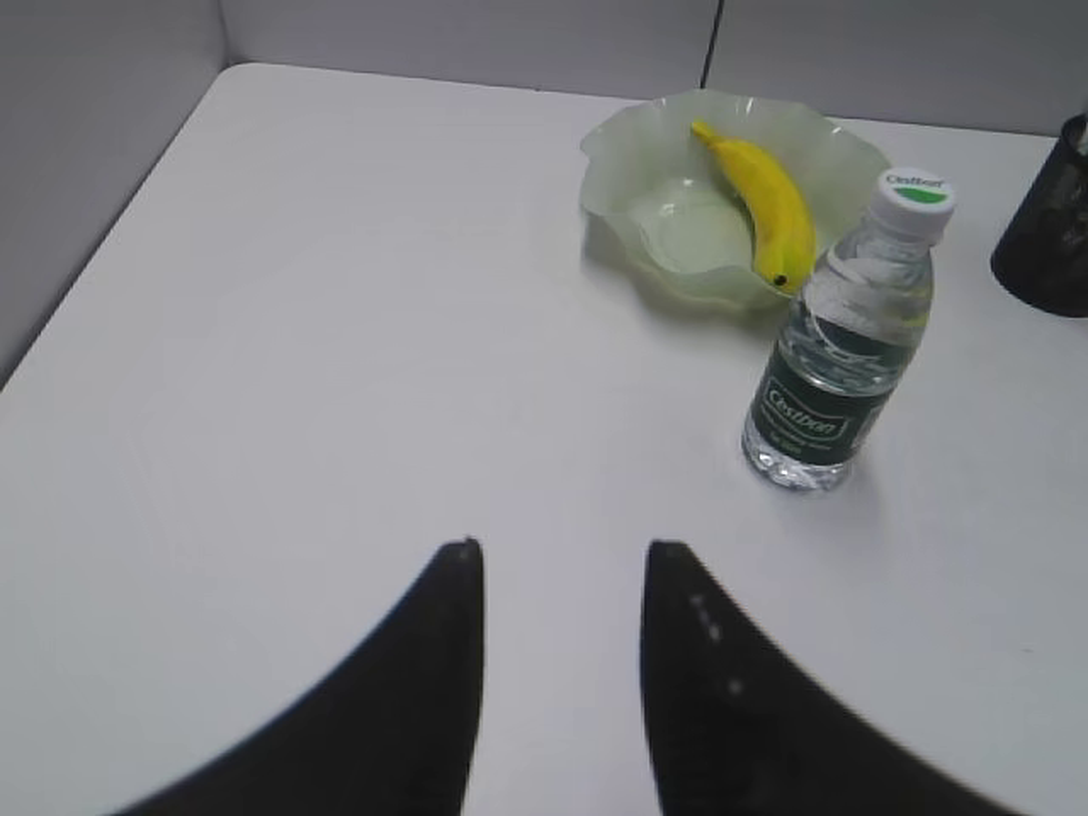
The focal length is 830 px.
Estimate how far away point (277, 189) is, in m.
0.581
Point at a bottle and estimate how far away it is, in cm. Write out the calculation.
Location: (840, 340)
Edges: (794, 299), (913, 358)
Span in pixels = √((913 − 794)² + (358 − 299)²) = 133 px
True span ≈ 5.7 cm
Distance from the camera = focal length × true span / span in pixels = 830 × 5.7 / 133 = 35.6 cm
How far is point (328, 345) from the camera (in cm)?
48.4
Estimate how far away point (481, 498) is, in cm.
42.1
